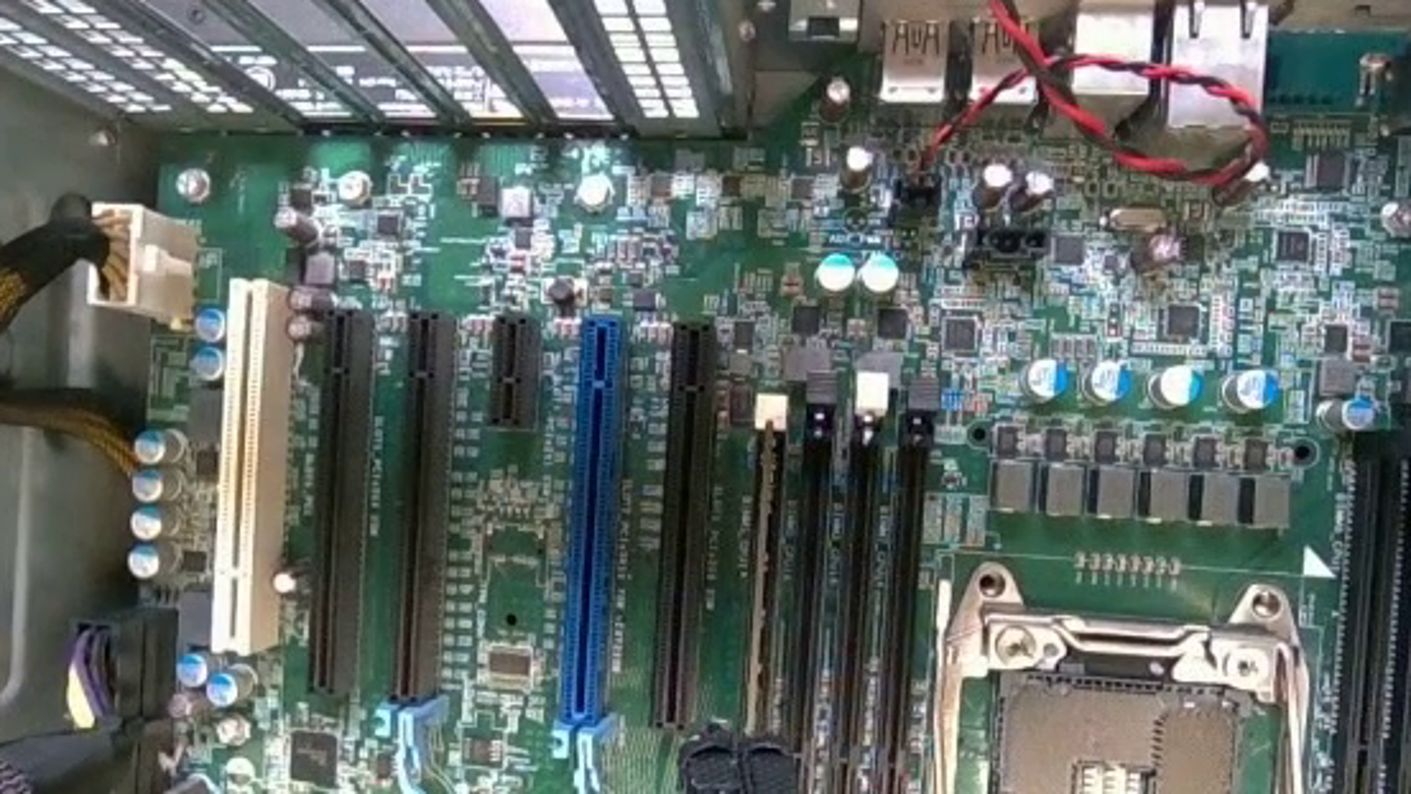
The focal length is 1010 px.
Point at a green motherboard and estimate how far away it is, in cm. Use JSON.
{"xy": [1106, 509], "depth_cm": 21.0}
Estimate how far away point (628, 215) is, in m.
0.23
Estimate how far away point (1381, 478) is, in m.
0.20
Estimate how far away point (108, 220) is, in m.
0.22
